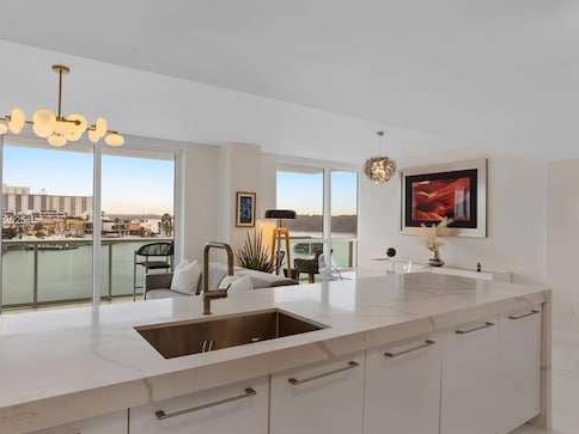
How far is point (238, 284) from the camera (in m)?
3.365
